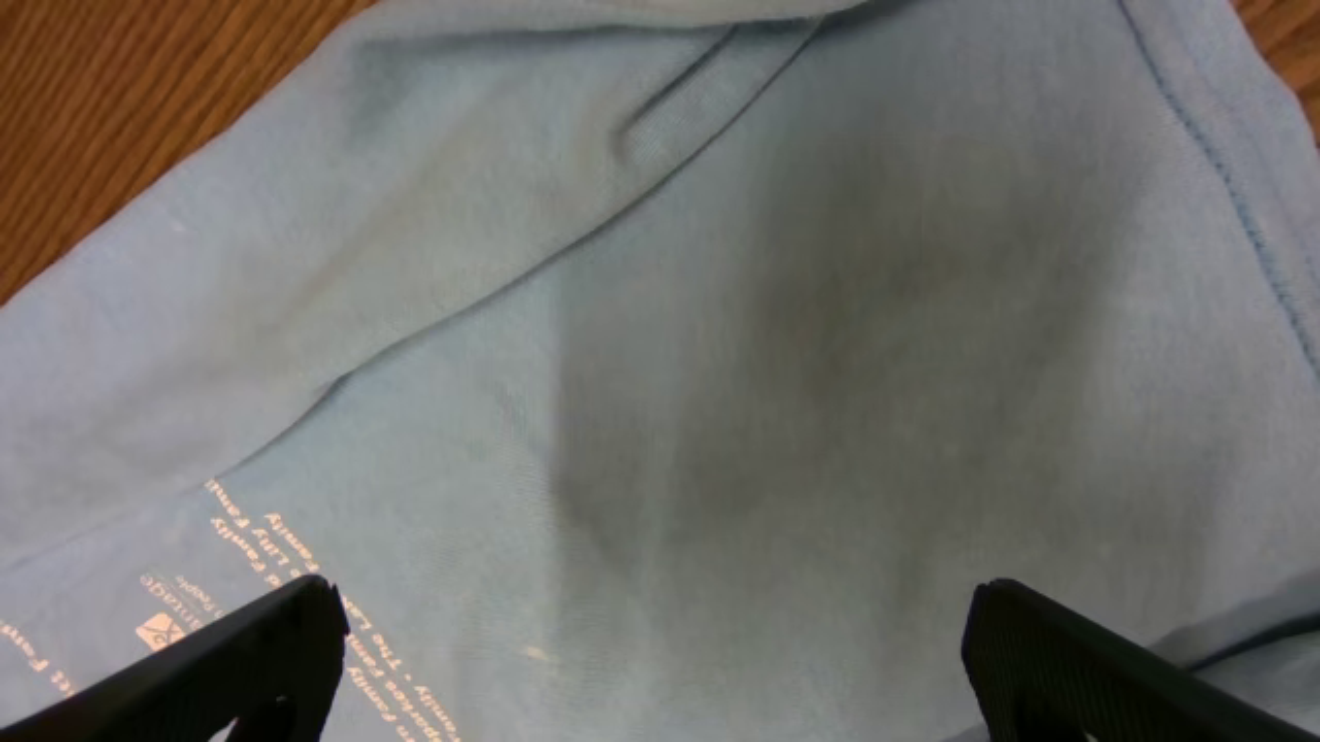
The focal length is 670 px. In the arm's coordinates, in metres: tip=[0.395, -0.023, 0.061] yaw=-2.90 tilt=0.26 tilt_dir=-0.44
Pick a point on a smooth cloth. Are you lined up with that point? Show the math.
Smooth cloth: pixel (681, 328)
Spot straight below the gripper: (713, 440)
Gap right in the image: about -0.008 m
Gap up in the image: about 0.026 m
Image right, in the arm's axes = (cos(yaw), sin(yaw)) = (cos(-2.90), sin(-2.90)) = (-0.971, -0.239)
Image up, in the arm's axes = (-sin(yaw), cos(yaw)) = (0.239, -0.971)
Move = gap right * image right + gap up * image up = -0.008 * (-0.971, -0.239) + 0.026 * (0.239, -0.971) = (0.014, -0.023) m
New position = tip + move = (0.395, -0.023) + (0.014, -0.023) = (0.409, -0.046) m
Length of the move = sqrt(0.014^2 + (-0.023)^2) = 0.027 m
Lined up (within 0.02 m)? 0.027 >= 0.02, so no
